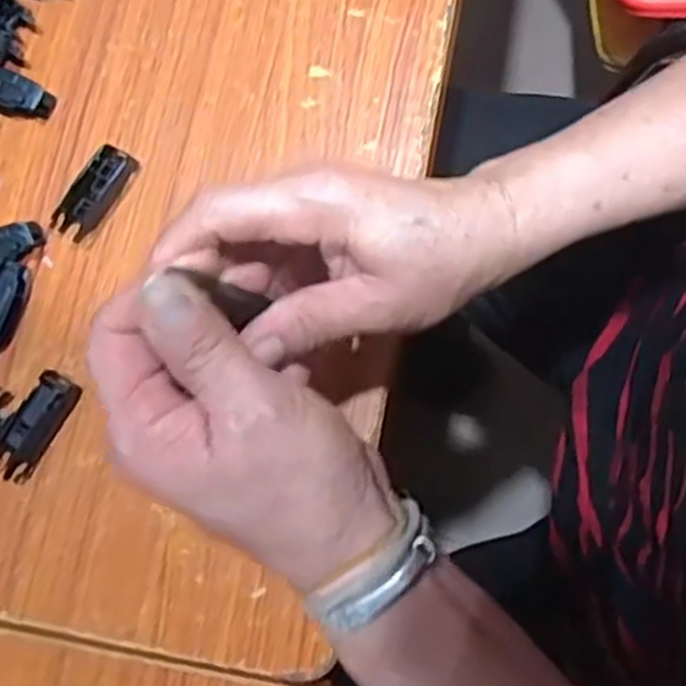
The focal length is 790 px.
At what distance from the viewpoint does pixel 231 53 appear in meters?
0.402

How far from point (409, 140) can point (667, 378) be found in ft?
0.596

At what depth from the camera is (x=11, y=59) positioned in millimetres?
416

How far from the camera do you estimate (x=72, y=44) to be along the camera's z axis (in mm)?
416

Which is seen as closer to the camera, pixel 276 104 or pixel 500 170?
pixel 500 170

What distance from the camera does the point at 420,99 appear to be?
0.382 meters

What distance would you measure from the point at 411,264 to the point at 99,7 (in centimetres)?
24.9

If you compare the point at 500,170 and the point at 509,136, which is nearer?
the point at 500,170

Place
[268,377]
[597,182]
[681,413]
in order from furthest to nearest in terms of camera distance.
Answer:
[681,413] → [597,182] → [268,377]

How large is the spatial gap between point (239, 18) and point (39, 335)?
0.614ft

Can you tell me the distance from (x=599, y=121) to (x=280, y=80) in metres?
0.168

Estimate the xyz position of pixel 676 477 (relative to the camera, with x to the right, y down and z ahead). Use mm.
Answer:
(157, 62, 370)

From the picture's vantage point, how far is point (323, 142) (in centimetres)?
38.9

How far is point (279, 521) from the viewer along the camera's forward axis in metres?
0.273

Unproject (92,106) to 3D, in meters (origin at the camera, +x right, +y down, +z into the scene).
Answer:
(-0.129, -0.124, 0.412)

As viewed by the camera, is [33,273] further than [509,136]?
No

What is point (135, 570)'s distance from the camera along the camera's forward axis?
15.21 inches

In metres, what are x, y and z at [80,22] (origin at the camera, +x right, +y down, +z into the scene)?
(-0.140, -0.173, 0.416)

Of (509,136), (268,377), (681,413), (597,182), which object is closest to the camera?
(268,377)

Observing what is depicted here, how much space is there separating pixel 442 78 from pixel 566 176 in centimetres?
10.9

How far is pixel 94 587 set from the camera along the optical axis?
0.388m

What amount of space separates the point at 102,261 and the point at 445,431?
2.024 feet

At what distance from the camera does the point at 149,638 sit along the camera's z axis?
384mm
